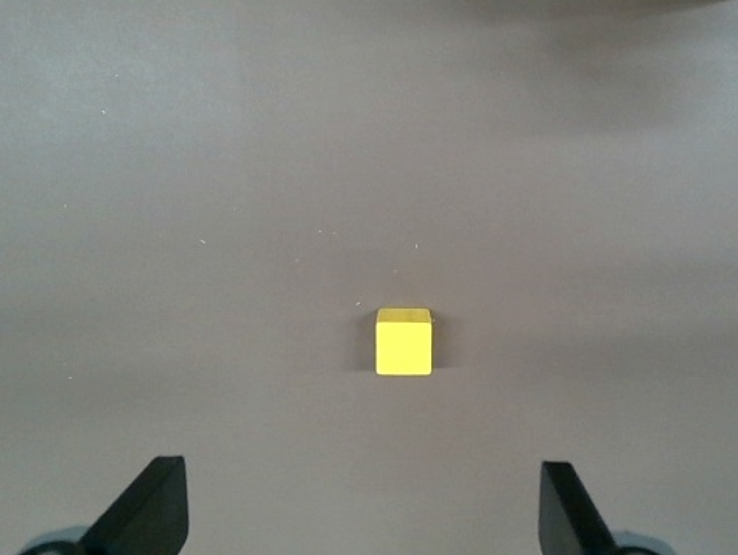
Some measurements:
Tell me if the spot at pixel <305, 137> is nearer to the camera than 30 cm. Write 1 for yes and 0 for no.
0
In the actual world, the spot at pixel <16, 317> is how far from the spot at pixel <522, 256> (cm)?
49.0
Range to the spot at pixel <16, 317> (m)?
0.603
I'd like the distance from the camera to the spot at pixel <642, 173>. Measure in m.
0.539
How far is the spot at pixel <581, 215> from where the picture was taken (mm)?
551
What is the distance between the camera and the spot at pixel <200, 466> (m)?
0.630
